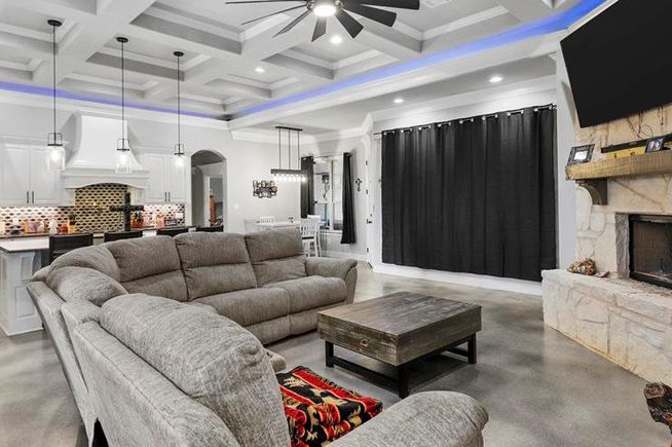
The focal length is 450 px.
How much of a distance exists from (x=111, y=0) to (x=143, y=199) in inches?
162

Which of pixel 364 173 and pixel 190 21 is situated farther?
pixel 364 173

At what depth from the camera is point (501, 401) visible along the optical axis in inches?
118

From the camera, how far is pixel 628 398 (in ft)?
10.1

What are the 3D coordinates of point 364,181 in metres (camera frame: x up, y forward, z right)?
(0.85, 8.96, 0.54)

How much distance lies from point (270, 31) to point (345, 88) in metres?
2.04

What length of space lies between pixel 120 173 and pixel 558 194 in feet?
19.5

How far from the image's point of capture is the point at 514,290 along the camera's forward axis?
6192mm

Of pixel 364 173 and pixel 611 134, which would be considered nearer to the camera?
pixel 611 134

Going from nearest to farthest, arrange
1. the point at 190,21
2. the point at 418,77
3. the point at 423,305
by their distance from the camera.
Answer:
the point at 423,305, the point at 190,21, the point at 418,77

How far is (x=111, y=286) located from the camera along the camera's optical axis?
2118 mm

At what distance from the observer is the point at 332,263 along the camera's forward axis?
188 inches

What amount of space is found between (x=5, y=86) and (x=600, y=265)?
7.42m

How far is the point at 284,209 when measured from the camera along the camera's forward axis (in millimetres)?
9980

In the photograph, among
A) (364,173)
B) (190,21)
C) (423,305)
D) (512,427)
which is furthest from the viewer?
(364,173)

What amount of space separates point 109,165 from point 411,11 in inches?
186

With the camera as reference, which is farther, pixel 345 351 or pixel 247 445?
pixel 345 351

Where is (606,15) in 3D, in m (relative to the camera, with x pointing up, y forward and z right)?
(1.63, 3.57, 2.10)

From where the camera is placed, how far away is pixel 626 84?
3.65 m

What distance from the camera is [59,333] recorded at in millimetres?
2033

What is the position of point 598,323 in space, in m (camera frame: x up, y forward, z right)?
(-0.80, 3.88, 2.11)

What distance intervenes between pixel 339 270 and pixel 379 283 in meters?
2.24

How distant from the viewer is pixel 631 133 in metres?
3.86
